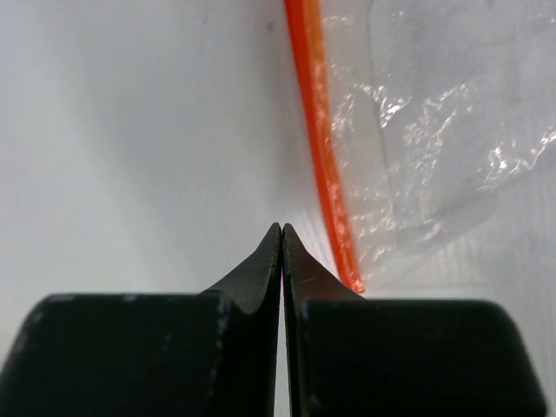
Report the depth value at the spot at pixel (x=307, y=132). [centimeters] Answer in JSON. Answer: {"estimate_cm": 17.9}
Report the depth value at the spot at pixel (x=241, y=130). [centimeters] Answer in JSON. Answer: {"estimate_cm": 18.4}
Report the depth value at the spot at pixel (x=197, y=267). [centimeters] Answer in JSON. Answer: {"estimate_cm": 21.4}
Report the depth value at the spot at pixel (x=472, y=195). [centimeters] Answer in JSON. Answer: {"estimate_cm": 17.9}
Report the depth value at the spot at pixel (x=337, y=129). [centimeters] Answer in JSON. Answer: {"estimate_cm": 17.7}
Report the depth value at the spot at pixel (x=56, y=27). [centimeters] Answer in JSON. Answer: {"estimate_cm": 18.1}
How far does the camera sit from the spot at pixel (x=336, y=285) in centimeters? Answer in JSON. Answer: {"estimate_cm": 8.6}
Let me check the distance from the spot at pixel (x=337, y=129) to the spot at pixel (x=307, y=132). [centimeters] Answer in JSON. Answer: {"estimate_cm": 1.6}
